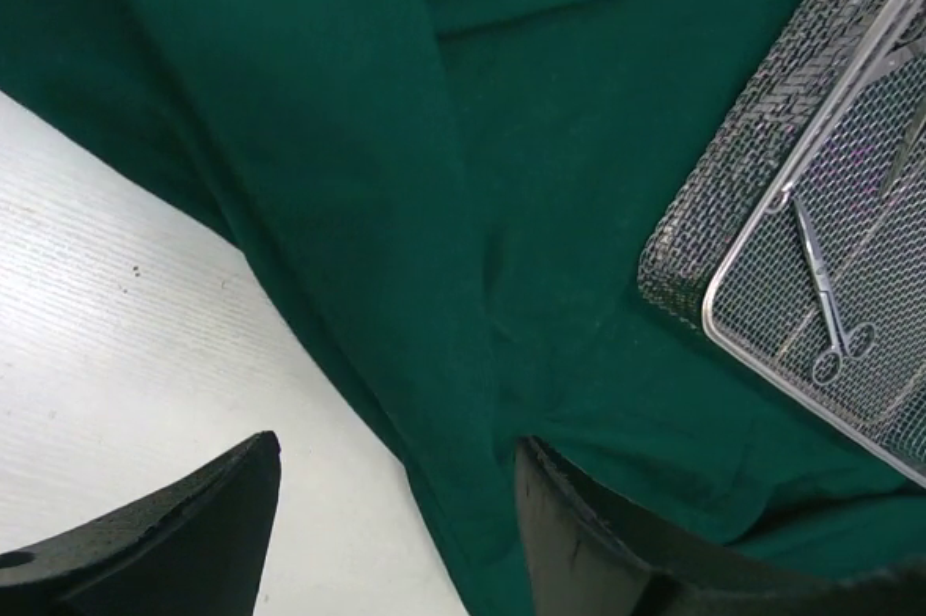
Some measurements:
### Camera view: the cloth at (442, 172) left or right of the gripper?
right

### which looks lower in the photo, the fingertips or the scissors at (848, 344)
the fingertips

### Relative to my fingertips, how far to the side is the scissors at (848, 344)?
319 millimetres right

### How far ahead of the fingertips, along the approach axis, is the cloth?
169 millimetres

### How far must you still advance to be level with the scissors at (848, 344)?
227 millimetres

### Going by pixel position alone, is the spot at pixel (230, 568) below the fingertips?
yes

